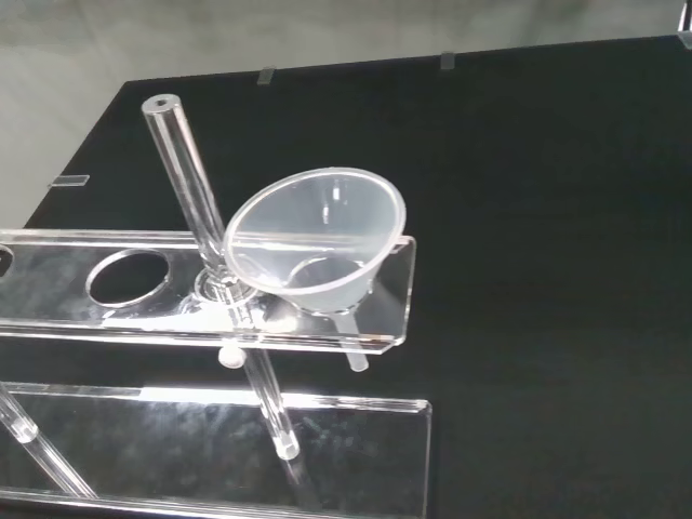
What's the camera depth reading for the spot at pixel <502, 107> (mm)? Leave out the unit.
767
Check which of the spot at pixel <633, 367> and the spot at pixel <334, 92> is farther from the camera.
spot at pixel <334, 92>
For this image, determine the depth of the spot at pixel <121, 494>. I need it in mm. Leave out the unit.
467
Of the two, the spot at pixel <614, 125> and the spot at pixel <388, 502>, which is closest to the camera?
spot at pixel <388, 502>
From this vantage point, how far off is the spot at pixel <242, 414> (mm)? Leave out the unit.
501
